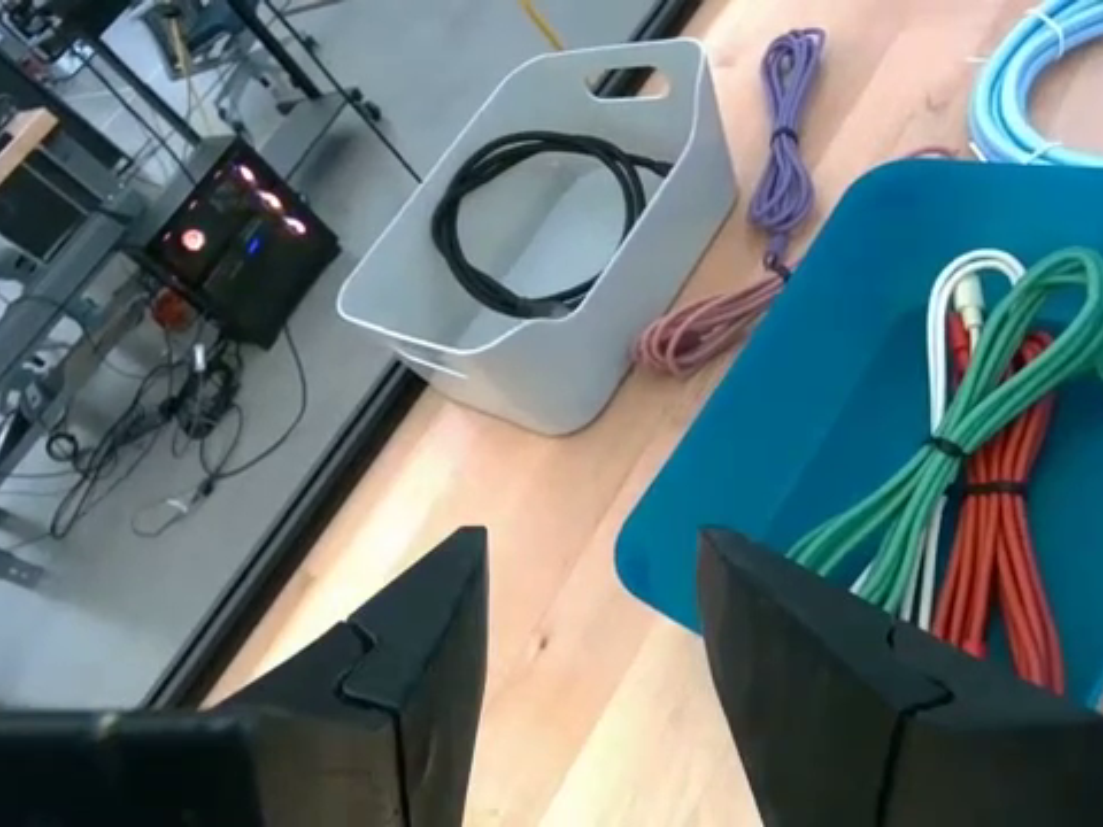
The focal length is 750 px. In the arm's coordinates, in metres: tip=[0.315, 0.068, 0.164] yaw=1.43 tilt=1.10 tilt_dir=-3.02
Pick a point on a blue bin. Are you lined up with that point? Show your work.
Blue bin: at (812, 423)
Going straight down, the gripper lands at: (810, 799)
Gap right in the picture: about 0.034 m
Gap up in the picture: about 0.127 m
Picture right, in the arm's axes = (cos(yaw), sin(yaw)) = (cos(1.43), sin(1.43)) = (0.140, 0.990)
Picture up, in the arm's axes = (-sin(yaw), cos(yaw)) = (-0.990, 0.140)
Move = gap right * picture right + gap up * picture up = 0.034 * (0.140, 0.990) + 0.127 * (-0.990, 0.140) = (-0.121, 0.051) m
Goal = tip + move = (0.315, 0.068) + (-0.121, 0.051) = (0.194, 0.119) m
Distance to move = sqrt((-0.121)^2 + 0.051^2) = 0.131 m
Lined up (within 0.02 m)? 0.131 >= 0.02, so no
